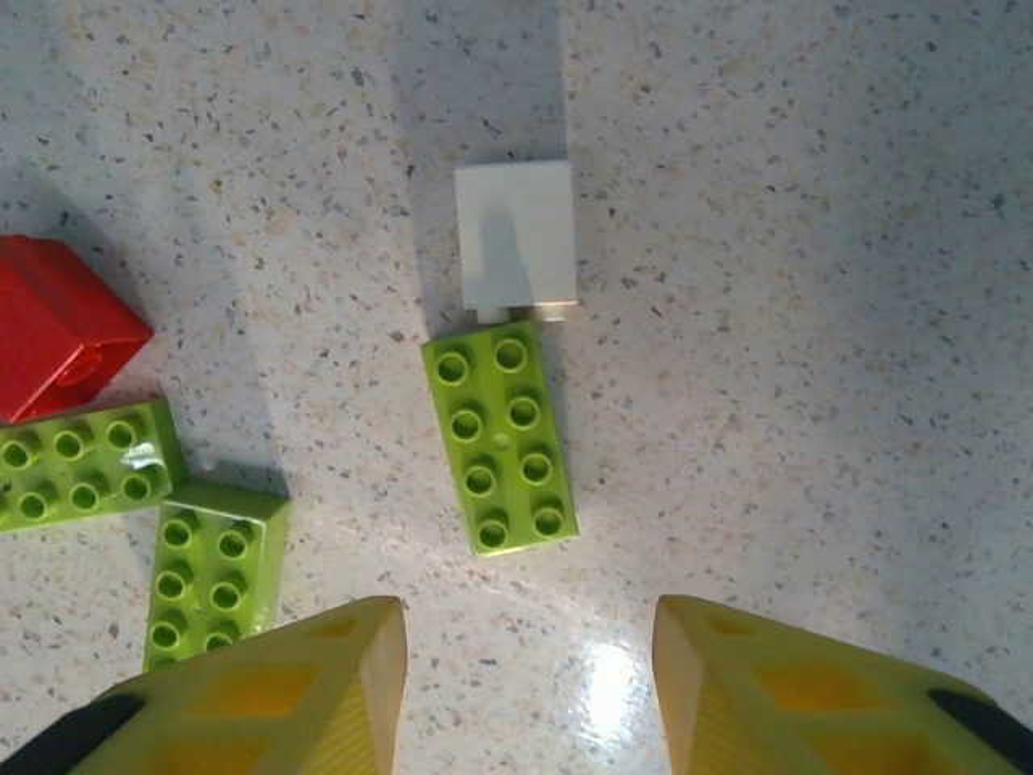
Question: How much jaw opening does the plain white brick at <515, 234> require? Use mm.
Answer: 31 mm.

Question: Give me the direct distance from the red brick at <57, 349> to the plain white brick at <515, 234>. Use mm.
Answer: 122 mm.

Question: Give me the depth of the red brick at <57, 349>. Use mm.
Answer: 160 mm.

